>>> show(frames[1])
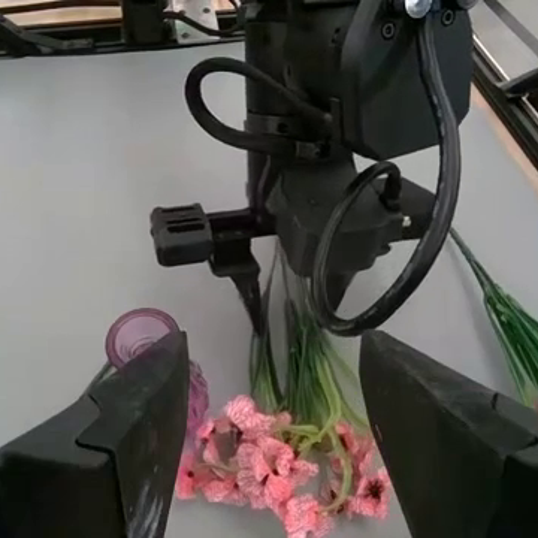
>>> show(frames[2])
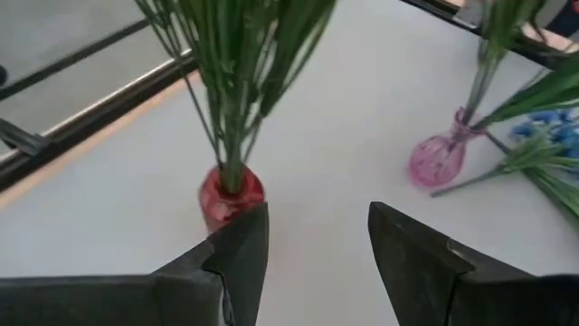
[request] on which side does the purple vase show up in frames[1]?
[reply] left
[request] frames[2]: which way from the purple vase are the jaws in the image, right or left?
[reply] left
